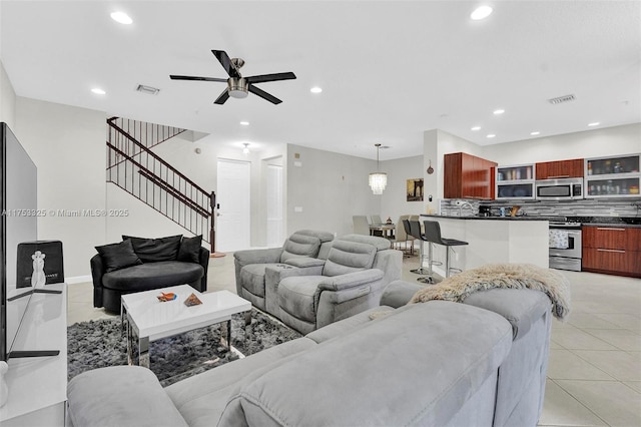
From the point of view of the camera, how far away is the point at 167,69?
10.8 feet

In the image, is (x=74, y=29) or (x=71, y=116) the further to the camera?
(x=71, y=116)

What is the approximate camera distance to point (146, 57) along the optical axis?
3.04 metres

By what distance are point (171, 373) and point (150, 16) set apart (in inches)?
107

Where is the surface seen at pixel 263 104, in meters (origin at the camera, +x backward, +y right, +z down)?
(-4.45, -0.84, -1.61)

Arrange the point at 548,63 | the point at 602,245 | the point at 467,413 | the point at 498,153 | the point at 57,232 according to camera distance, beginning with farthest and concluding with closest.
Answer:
the point at 498,153
the point at 602,245
the point at 57,232
the point at 548,63
the point at 467,413

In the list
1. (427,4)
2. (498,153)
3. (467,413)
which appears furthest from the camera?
(498,153)

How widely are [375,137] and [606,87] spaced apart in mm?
3628

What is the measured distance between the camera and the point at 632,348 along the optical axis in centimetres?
248

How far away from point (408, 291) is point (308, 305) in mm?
889

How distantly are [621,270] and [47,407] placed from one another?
280 inches

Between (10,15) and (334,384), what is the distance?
365 centimetres

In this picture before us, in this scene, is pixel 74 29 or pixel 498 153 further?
pixel 498 153

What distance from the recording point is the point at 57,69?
3.30 metres

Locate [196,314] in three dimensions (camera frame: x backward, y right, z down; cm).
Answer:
(-219, -91, 74)

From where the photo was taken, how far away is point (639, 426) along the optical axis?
1.61 meters

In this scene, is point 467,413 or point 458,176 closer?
point 467,413

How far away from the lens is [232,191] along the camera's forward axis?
7.70m

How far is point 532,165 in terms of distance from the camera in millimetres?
6238

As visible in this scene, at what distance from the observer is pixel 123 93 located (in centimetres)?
397

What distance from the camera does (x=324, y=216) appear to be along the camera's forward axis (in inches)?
307

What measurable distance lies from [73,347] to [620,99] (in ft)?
22.6

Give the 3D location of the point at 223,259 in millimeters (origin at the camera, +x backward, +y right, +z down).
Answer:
(-6066, -1960, 924)
